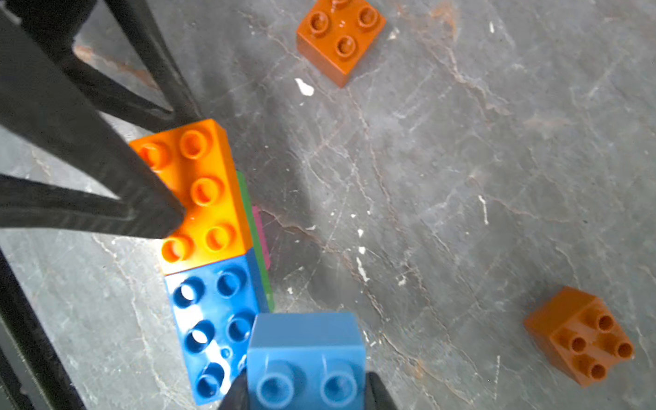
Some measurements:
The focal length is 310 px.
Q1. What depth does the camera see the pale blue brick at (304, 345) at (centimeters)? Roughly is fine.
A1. Around 8 centimeters.

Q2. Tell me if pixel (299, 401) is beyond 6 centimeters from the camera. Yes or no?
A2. Yes.

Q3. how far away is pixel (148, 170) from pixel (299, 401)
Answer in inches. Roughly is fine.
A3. Around 3 inches.

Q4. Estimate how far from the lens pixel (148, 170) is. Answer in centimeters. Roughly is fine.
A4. The depth is 9 centimeters.

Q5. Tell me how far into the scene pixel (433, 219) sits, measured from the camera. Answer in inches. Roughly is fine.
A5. That's 7 inches.

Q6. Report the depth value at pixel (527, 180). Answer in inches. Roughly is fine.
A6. The depth is 7 inches.

